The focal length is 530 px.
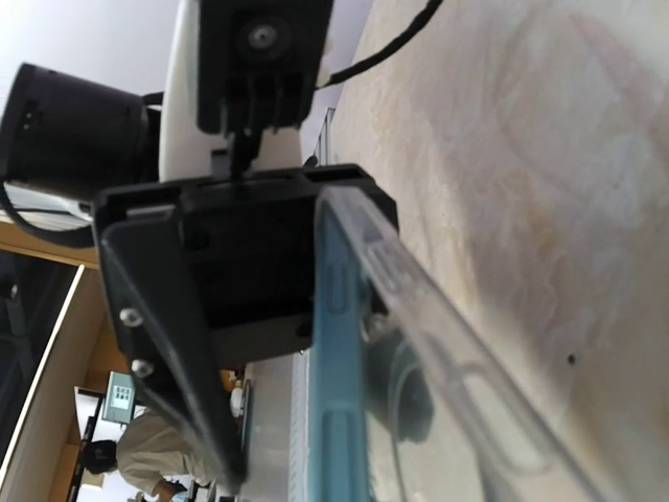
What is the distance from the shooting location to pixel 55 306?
236.25 inches

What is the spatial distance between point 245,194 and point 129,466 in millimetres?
3002

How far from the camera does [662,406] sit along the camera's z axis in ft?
0.364

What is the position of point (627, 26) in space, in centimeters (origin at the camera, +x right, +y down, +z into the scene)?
(9.3, -7.0, 14.6)

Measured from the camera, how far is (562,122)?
17.5 cm

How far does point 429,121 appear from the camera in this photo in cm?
31.3

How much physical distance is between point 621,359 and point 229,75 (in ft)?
0.410

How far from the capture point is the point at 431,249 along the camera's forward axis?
0.888 feet

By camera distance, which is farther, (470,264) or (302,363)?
(302,363)

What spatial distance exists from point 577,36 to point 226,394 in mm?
167

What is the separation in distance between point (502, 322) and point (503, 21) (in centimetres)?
14.4

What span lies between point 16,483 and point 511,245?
5950 mm

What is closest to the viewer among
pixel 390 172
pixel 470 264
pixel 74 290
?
pixel 470 264

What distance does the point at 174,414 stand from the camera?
5.86 inches

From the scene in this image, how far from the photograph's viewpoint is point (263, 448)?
0.632 metres

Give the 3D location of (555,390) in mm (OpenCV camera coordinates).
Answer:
(69, 42, 152)

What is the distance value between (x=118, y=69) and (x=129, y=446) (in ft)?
8.515

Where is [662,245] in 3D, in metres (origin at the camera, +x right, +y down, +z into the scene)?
(0.084, -0.002, 0.122)

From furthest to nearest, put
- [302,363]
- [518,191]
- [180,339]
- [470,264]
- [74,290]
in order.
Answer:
[74,290] > [302,363] > [470,264] > [518,191] > [180,339]

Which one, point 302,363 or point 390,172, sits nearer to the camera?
point 390,172

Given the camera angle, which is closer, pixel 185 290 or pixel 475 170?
pixel 185 290

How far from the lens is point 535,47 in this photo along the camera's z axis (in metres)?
0.202

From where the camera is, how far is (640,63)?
5.48 inches
